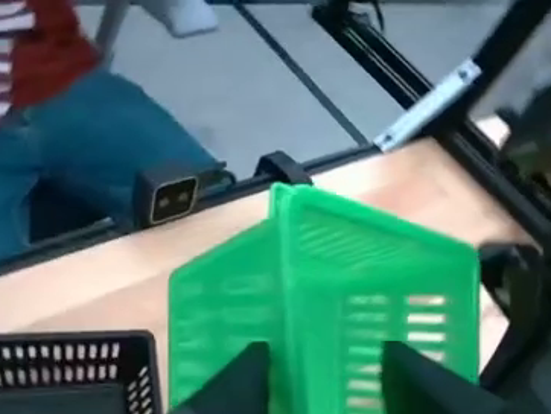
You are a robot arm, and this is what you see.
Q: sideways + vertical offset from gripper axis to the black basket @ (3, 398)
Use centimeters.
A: 17.9 to the left / 12.4 down
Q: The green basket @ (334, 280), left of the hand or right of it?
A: right
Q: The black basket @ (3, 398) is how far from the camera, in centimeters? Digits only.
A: 30.8
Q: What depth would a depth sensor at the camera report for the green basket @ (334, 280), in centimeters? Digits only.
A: 18.6
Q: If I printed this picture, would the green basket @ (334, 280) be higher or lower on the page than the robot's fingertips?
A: higher
